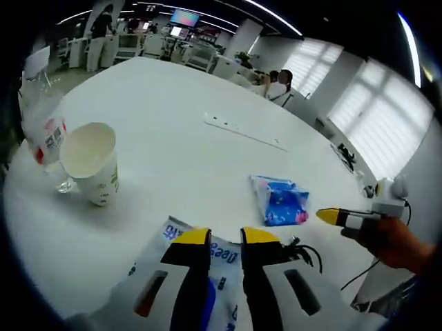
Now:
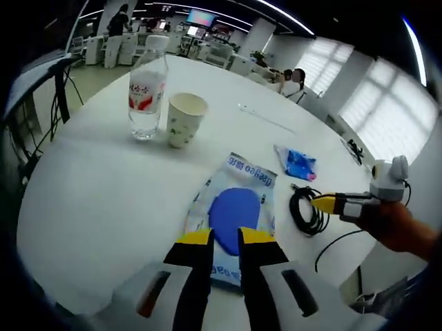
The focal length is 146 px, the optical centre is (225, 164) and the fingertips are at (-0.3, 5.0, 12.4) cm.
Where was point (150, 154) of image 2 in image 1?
[68, 216]
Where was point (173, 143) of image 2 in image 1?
[92, 200]
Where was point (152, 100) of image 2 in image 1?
[43, 152]
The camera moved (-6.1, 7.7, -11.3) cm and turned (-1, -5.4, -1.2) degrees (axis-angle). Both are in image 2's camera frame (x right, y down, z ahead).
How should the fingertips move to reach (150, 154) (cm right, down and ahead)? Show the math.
In image 1: (68, 216)
Lens distortion: too large to triangulate
Depth by eye ≈ 22.3 cm
Right of the camera ≈ -12.6 cm
Down from the camera ≈ -1.8 cm
From the fingertips = (right, down, depth) − fingertips = (-12.6, -1.8, 22.3) − (-0.3, 5.0, 12.4) = (-12.3, -6.8, 9.9) cm
Would the fingertips close on that exact spot? no
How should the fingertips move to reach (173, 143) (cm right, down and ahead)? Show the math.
In image 1: (92, 200)
Lens distortion: too large to triangulate
Depth by eye ≈ 24.6 cm
Right of the camera ≈ -9.4 cm
Down from the camera ≈ -3.7 cm
From the fingertips = (right, down, depth) − fingertips = (-9.4, -3.7, 24.6) − (-0.3, 5.0, 12.4) = (-9.1, -8.7, 12.2) cm
Would the fingertips close on that exact spot? no
